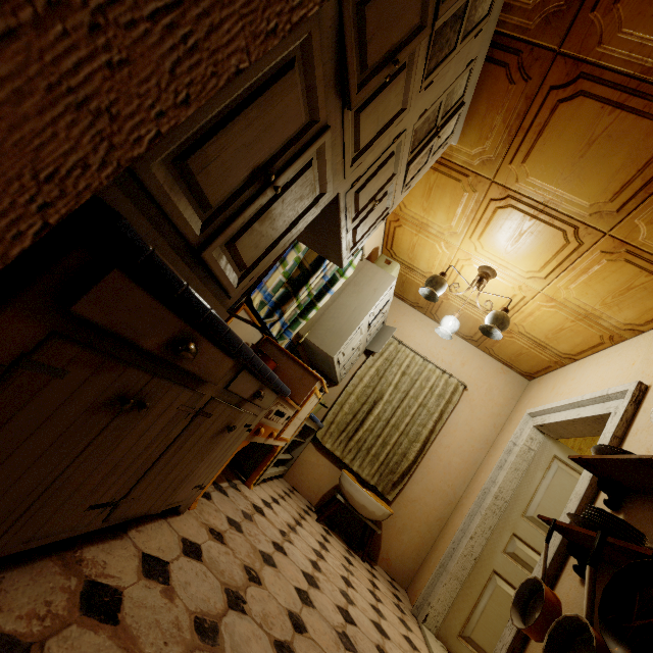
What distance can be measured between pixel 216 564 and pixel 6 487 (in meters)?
1.14

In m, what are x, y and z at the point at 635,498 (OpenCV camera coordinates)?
(1.62, 0.90, 1.71)

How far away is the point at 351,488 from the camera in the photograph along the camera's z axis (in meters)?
3.43

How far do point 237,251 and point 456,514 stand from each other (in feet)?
12.9

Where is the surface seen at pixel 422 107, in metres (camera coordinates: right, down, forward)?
(0.46, -1.05, 1.56)

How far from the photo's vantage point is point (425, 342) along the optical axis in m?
4.61

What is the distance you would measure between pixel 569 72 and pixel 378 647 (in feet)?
11.0

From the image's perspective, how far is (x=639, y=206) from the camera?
6.41 ft

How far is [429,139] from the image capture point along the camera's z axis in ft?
6.10

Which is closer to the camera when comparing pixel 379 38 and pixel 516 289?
pixel 379 38

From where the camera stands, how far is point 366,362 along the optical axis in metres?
4.45

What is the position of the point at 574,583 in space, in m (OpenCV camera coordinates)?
(1.30, 1.34, 1.71)

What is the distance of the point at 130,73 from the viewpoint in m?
0.41

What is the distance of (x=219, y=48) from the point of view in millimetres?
480

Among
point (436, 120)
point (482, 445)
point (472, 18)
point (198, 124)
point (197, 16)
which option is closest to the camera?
point (197, 16)

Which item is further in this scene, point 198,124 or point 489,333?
point 489,333

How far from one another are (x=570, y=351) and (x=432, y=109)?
2.92 meters

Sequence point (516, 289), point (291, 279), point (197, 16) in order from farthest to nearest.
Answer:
1. point (516, 289)
2. point (291, 279)
3. point (197, 16)

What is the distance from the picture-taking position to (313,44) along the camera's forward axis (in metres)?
0.82

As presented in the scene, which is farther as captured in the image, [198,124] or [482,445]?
[482,445]

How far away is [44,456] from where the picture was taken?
68 centimetres

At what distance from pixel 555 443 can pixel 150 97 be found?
4034mm

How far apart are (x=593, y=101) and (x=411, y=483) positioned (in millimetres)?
3842
